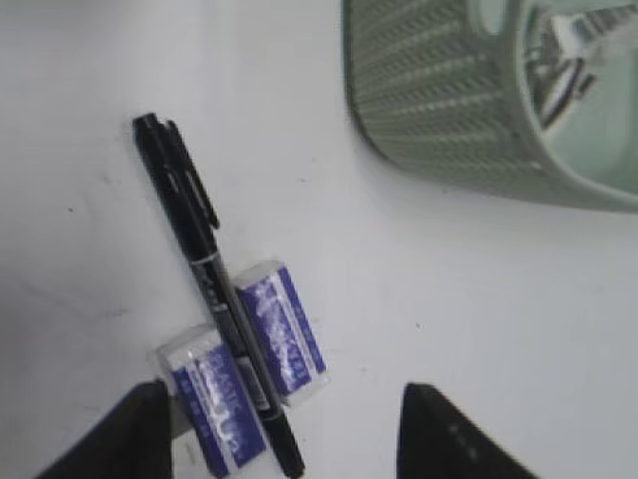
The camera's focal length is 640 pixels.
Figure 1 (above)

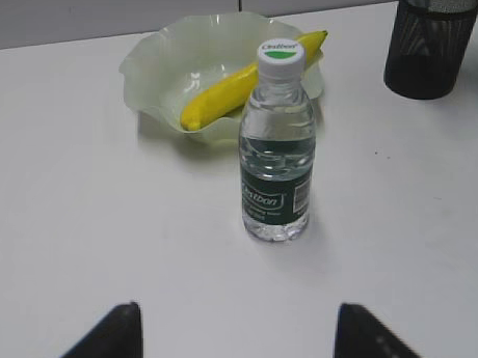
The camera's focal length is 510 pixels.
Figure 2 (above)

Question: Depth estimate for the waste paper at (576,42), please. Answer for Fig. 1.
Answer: about 27.8 cm

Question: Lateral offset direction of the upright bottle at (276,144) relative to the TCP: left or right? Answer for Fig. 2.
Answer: right

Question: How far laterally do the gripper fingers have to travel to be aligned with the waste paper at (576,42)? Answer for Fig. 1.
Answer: right by 12.8 cm

